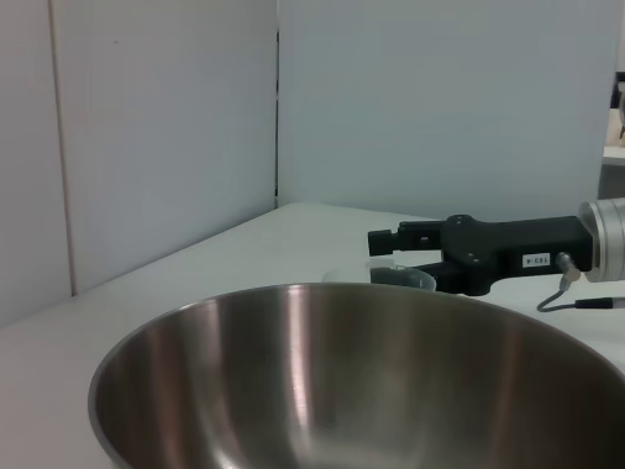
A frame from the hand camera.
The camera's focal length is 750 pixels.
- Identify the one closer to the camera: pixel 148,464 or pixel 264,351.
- Pixel 148,464, by the look of it.
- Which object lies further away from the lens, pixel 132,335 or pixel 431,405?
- Pixel 431,405, by depth.
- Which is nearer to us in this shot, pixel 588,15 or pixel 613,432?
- Going with pixel 613,432.
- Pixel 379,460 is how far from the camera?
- Roughly 38.9cm from the viewpoint.
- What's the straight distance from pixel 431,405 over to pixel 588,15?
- roughly 60.5cm
